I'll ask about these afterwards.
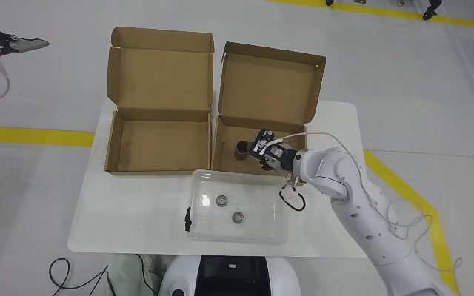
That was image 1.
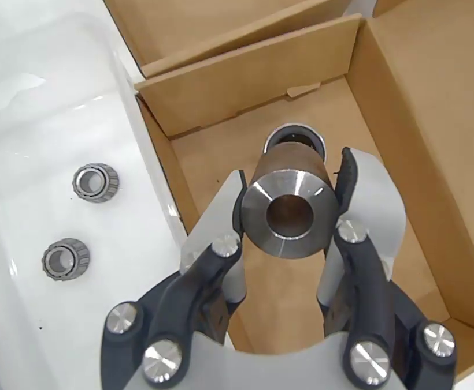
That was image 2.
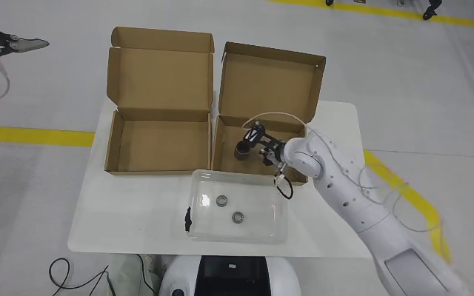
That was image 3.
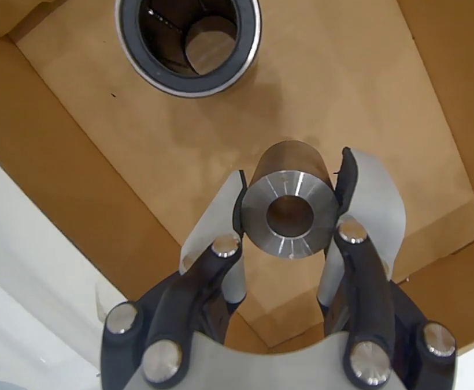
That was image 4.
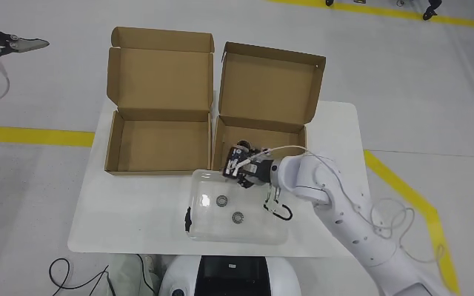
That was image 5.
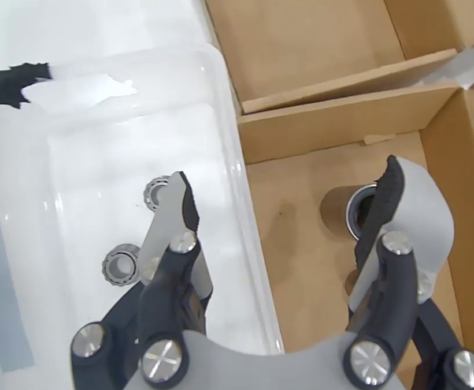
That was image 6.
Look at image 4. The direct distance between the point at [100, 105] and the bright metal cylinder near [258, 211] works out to 13 cm.
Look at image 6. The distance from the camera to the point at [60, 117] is 29 cm.
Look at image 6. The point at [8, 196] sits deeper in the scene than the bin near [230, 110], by 10 cm.
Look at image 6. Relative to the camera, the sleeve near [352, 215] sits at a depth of 21 cm.
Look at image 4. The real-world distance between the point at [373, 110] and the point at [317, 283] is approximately 14 cm.
